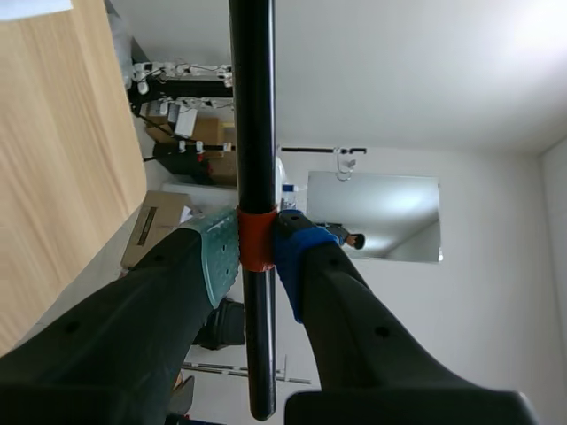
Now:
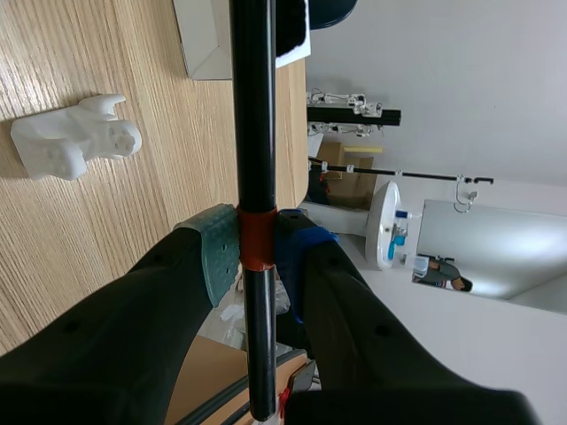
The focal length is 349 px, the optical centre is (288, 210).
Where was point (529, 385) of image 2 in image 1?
[410, 329]
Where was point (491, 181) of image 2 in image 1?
[364, 150]
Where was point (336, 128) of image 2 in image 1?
[209, 103]
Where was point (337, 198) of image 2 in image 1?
[221, 178]
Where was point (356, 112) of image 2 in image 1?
[227, 84]
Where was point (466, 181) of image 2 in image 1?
[342, 152]
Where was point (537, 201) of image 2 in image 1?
[406, 163]
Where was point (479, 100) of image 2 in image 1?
[348, 69]
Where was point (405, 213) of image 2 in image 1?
[291, 187]
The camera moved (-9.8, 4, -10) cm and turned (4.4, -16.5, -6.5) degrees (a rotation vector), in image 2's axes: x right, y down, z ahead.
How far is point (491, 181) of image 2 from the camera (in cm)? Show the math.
In image 1: (364, 150)
Lens distortion: small
Corrected for the turn = (364, 150) rotated by (-4.4, 16.5, 6.5) degrees = (484, 188)
Parallax in x = 484 - 491 = -7 px, too small to triangulate
Depth ≈ 163.6 cm
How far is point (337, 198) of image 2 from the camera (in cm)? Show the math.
In image 1: (221, 178)
Lens distortion: small
Corrected for the turn = (221, 178) rotated by (-4.4, 16.5, 6.5) degrees = (325, 204)
Parallax in x = 325 - 337 = -12 px
Pixels from centre = 325 - 288 = 37 px
Depth = (focal length · move right - pixels from centre · move ahead) / parallax = (349 · (-9.8) - 37 · (-10)) / (-12) = (-3420.2 - (-370)) / (-12) = -3050.2 / (-12) = 254.2 cm
